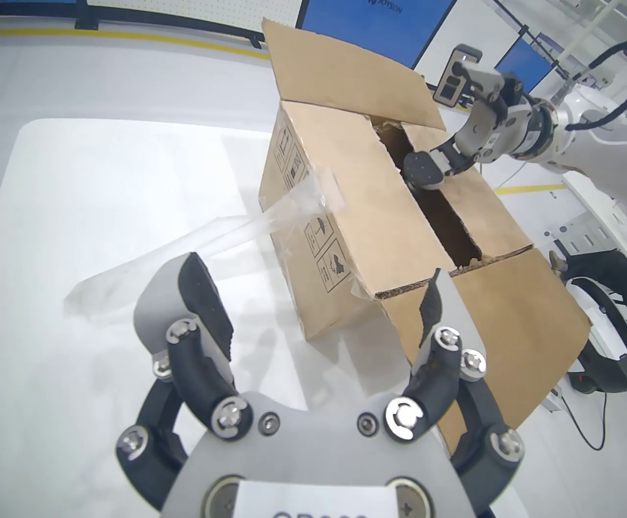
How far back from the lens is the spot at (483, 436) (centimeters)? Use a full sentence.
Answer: The z-distance from the camera to the spot at (483, 436) is 6 centimeters.
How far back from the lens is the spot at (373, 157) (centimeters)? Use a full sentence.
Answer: The z-distance from the camera to the spot at (373, 157) is 26 centimeters.
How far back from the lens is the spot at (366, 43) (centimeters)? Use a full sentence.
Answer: The z-distance from the camera to the spot at (366, 43) is 209 centimeters.
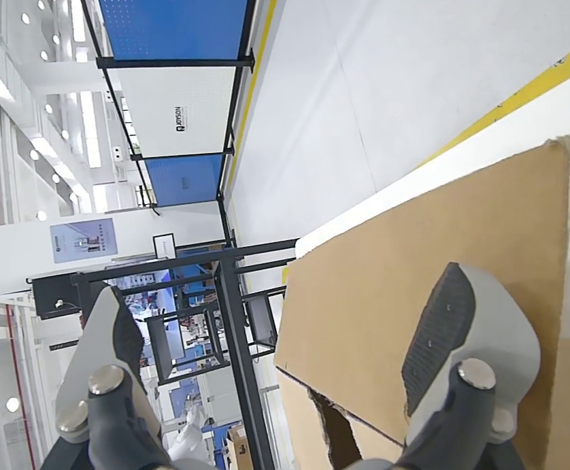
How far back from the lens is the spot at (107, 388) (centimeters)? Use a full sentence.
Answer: The z-distance from the camera to the spot at (107, 388) is 8 centimeters.
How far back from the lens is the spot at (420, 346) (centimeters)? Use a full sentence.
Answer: The z-distance from the camera to the spot at (420, 346) is 9 centimeters.
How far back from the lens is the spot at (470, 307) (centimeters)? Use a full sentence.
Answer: The z-distance from the camera to the spot at (470, 307) is 8 centimeters.
